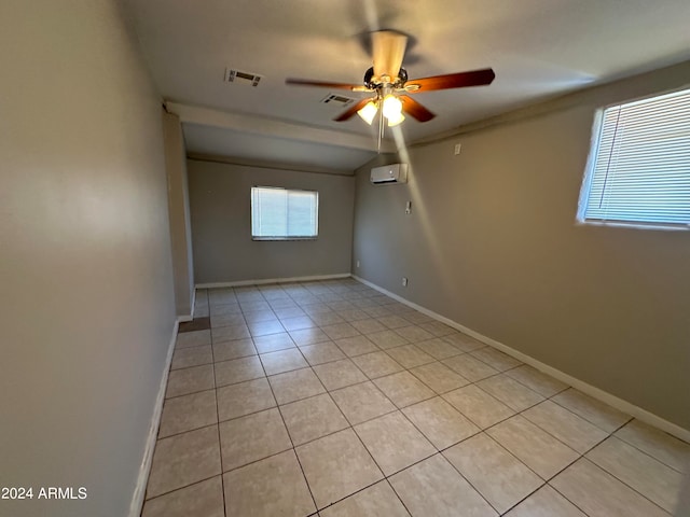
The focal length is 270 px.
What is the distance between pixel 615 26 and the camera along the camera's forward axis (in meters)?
1.38

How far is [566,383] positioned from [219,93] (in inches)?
157

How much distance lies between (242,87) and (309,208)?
8.94 ft

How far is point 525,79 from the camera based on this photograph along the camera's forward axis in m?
1.97

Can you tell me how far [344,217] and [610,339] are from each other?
4.06m

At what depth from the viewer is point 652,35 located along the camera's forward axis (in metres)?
1.43

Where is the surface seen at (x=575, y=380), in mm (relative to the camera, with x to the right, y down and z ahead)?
(1931, 1027, 2232)

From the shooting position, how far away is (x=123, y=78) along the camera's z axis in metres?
1.36

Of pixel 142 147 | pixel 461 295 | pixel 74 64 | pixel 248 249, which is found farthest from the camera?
pixel 248 249

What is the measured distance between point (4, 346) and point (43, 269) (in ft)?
0.67

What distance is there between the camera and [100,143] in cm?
101

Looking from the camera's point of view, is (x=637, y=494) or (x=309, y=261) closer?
(x=637, y=494)

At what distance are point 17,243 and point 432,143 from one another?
12.0 ft

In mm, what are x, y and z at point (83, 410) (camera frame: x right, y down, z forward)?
(-778, 454, 792)

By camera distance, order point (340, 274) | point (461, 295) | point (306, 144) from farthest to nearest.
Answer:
point (340, 274) > point (306, 144) > point (461, 295)

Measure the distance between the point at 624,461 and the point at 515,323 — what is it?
120cm

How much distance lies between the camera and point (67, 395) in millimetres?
707

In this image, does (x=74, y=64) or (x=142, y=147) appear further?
(x=142, y=147)

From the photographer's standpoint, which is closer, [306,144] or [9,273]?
[9,273]

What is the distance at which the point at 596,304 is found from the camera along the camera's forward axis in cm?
208

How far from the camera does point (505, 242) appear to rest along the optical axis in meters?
2.68

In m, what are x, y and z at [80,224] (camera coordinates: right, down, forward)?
(-0.81, -0.10, 0.82)

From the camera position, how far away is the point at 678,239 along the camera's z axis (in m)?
1.70
